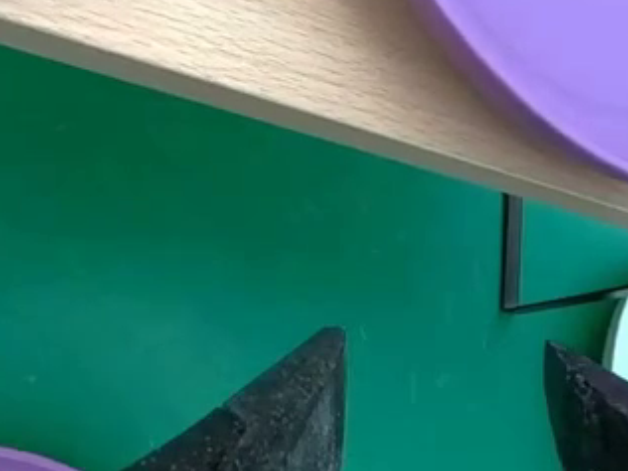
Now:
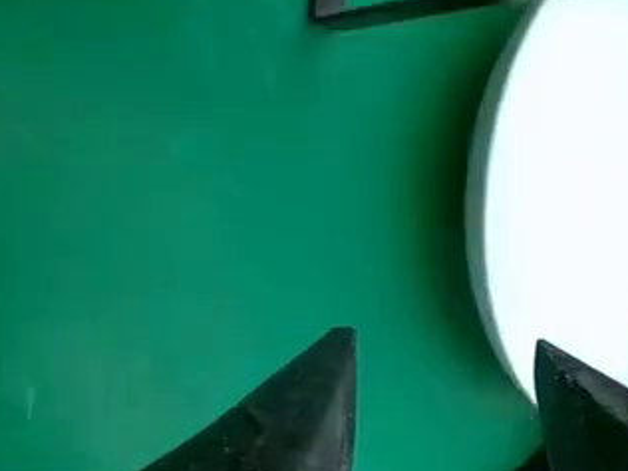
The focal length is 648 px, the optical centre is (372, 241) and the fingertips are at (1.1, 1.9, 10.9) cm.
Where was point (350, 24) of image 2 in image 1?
[525, 311]
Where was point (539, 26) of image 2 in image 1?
out of view
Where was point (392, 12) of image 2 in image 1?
[548, 305]
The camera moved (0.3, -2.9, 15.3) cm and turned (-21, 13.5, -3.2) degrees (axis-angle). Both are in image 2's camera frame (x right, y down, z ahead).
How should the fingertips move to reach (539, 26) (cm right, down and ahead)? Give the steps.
Same point in image 1: out of view, so can't triangulate
Depth by eye ~ 21.6 cm
Right of the camera = (x - centre x) * depth / focal length = (539 - 372) * 21.6 / 648 = 5.6 cm
Down from the camera = (y - centre y) * depth / focal length = (26 - 241) * 21.6 / 648 = -7.2 cm
From the fingertips = (right, down, depth) - fingertips = (5.6, -7.2, 21.6) - (1.1, 1.9, 10.9) = (4.5, -9.1, 10.7) cm
Between the fingers? no
